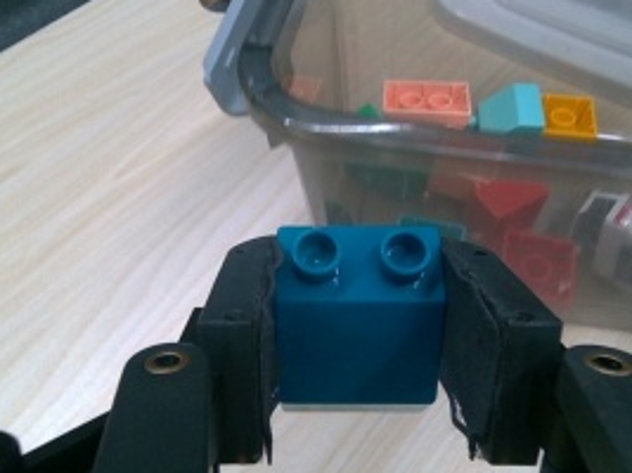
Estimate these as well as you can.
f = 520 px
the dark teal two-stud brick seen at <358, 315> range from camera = 9 centimetres.
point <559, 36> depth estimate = 35 centimetres.
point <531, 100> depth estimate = 27 centimetres.
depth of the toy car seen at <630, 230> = 17 centimetres.
